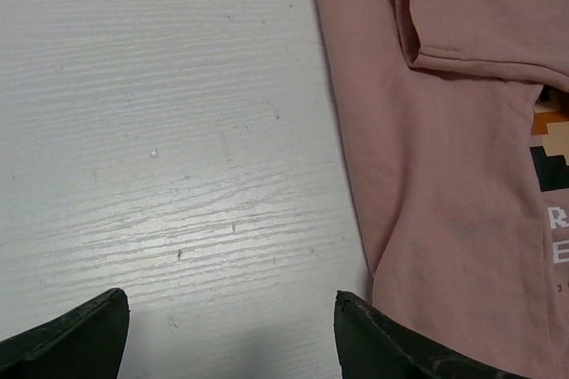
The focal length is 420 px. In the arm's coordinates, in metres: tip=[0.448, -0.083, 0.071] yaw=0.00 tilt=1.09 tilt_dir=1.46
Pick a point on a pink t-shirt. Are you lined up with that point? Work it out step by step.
Pink t-shirt: at (472, 185)
Going straight down, the gripper lands at: (208, 309)
Gap right in the picture ≈ 0.145 m
Gap up in the picture ≈ 0.070 m
Picture right, in the arm's axes = (cos(yaw), sin(yaw)) = (cos(0.00), sin(0.00)) = (1.000, 0.000)
Picture up, in the arm's axes = (-sin(yaw), cos(yaw)) = (0.000, 1.000)
Move = gap right × picture right + gap up × picture up = 0.145 × (1.000, 0.000) + 0.070 × (0.000, 1.000) = (0.145, 0.070) m
Target = tip + move = (0.448, -0.083) + (0.145, 0.070) = (0.593, -0.013) m
Length of the move = √(0.145² + 0.070²) = 0.161 m
Lined up (within 0.02 m)? 0.161 ≥ 0.02, so no
